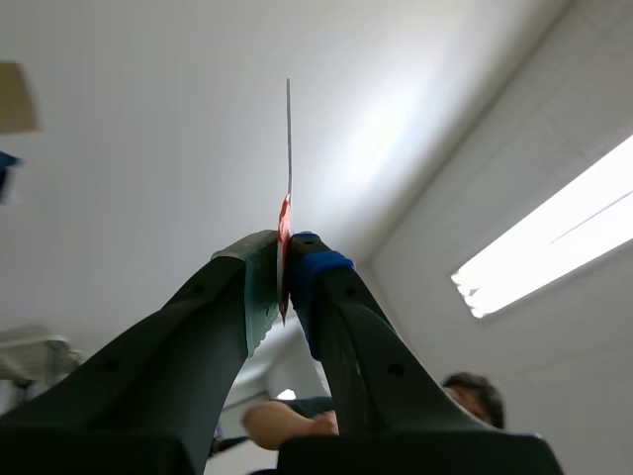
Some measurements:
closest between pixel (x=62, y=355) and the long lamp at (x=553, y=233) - the long lamp at (x=553, y=233)
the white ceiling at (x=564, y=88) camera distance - 1.3 meters
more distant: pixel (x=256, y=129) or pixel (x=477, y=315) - pixel (x=477, y=315)
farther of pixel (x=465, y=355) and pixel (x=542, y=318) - pixel (x=465, y=355)
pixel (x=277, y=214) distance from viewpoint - 1.7 meters
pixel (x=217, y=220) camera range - 1.5 meters
